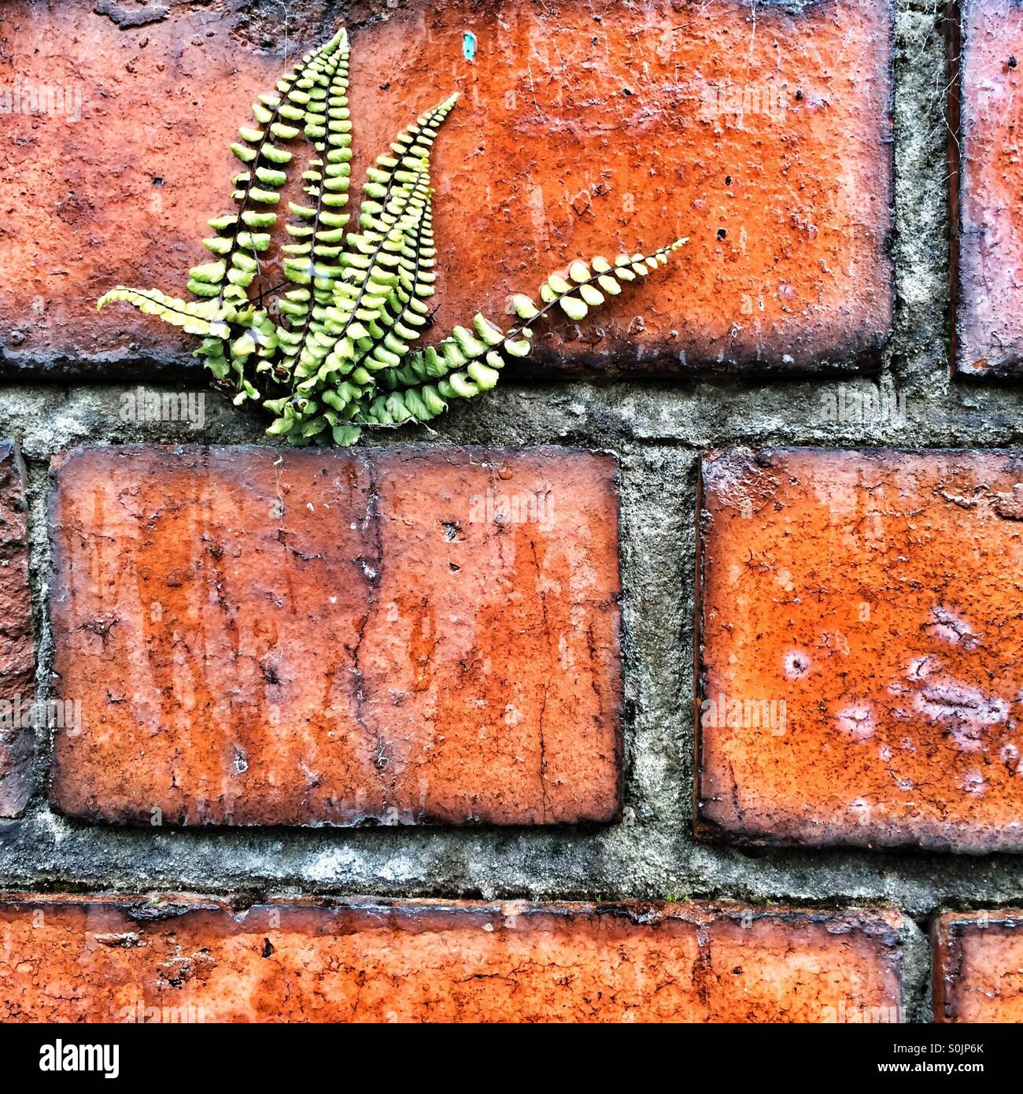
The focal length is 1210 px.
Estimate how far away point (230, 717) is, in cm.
23.3
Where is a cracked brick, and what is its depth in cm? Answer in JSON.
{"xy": [339, 636], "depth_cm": 23.3}
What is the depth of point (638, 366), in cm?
23.2
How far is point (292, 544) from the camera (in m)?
0.232
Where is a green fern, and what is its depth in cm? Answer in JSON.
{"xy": [347, 278], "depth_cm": 22.4}
